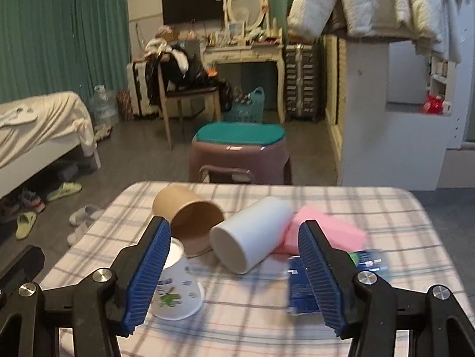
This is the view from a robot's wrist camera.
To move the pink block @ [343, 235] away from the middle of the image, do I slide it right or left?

Right

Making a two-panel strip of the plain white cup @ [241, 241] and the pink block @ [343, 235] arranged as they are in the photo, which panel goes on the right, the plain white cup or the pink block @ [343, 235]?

The pink block

